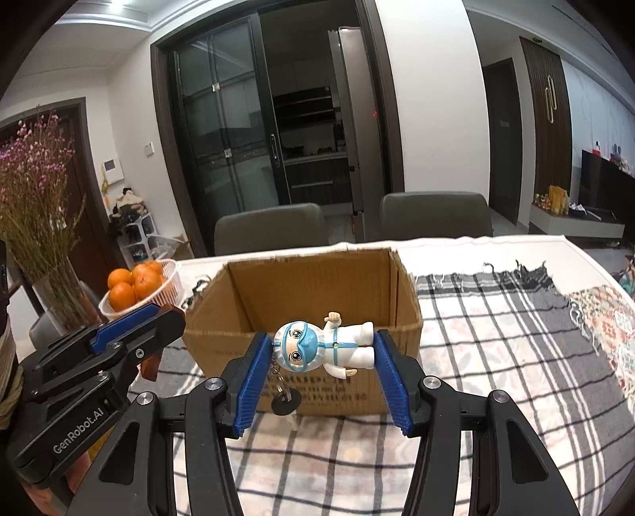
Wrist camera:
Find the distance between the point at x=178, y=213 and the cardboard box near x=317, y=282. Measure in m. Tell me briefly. 1.70 m or so.
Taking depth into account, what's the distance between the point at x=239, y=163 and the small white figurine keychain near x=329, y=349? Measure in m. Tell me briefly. Close to 1.65 m.
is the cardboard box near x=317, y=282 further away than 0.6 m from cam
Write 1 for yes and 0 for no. 0
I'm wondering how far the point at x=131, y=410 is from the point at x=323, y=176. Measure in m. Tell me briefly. About 3.42 m, straight-line.
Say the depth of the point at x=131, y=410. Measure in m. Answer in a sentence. Its depth is about 0.05 m.
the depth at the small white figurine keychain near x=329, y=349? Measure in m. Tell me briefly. Approximately 0.11 m.
